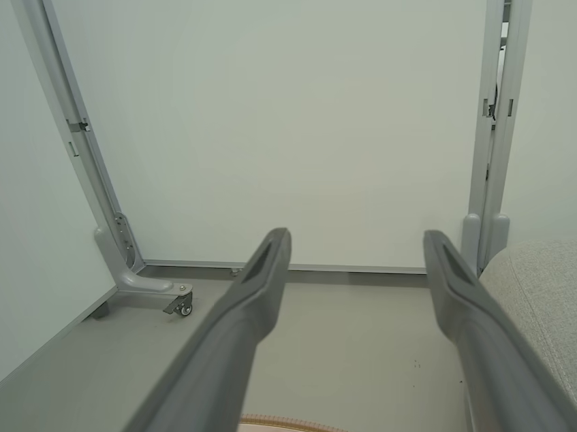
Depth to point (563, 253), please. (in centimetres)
37.7 centimetres
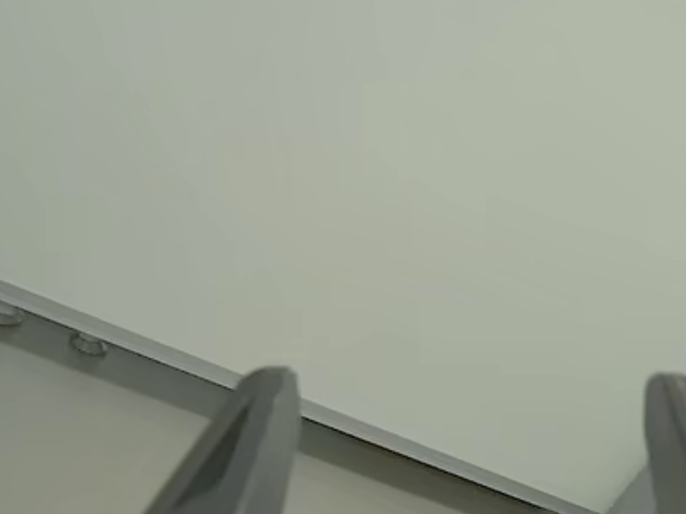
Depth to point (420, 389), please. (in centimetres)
86.5 centimetres
